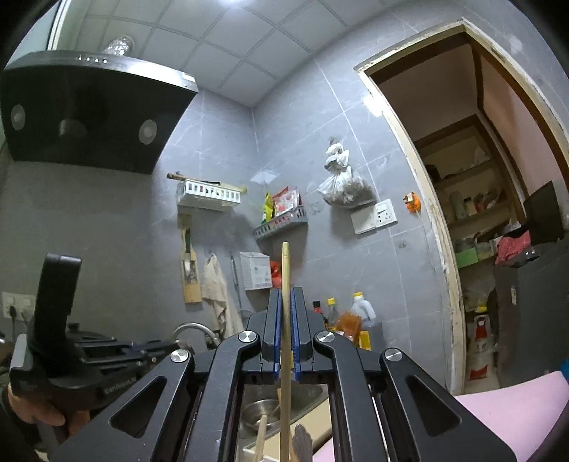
Comparing how far the spot at pixel column 189, row 312 and the spot at pixel column 294, row 226 are from the camera, the farther is the spot at pixel column 294, row 226.
Along the optical axis, the spot at pixel column 219, row 116 is offset behind the spot at pixel column 310, row 220 by 16.8cm.
Looking through the camera, the spot at pixel column 107, row 248 is about 57.3cm away.
